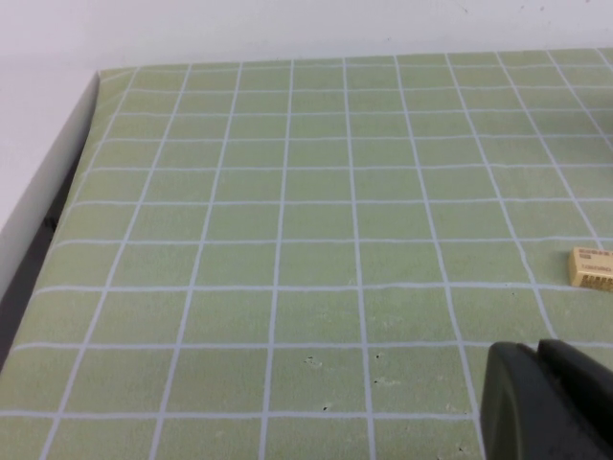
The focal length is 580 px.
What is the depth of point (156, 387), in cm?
28.3
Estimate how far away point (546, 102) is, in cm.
48.9
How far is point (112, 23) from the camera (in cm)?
55.4
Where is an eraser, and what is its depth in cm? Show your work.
Pixel: (592, 267)
Edges: (589, 287), (593, 248)
Apparent size = sqrt((593 - 589)^2 + (287 - 248)^2) = 39 px
Physical size: about 2.3 cm
Depth = focal length * physical size / apparent size = 580 * 2.3 / 39 = 34.2 cm
